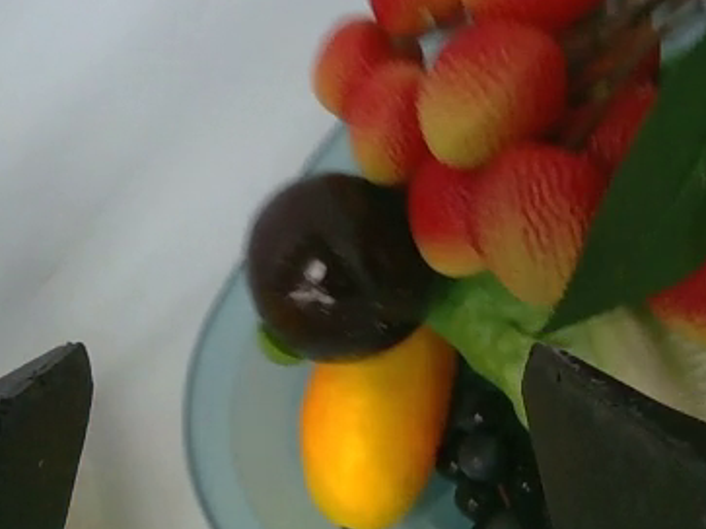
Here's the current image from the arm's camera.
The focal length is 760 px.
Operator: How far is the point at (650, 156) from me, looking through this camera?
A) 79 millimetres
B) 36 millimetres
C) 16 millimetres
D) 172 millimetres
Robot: D
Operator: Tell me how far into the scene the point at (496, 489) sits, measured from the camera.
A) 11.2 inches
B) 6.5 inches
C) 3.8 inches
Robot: A
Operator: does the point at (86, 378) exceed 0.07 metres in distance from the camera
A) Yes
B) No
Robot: A
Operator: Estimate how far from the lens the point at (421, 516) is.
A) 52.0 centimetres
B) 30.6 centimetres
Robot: B
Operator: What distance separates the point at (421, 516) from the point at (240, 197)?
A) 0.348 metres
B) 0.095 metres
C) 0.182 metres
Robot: C
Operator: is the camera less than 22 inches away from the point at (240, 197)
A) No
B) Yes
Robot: B
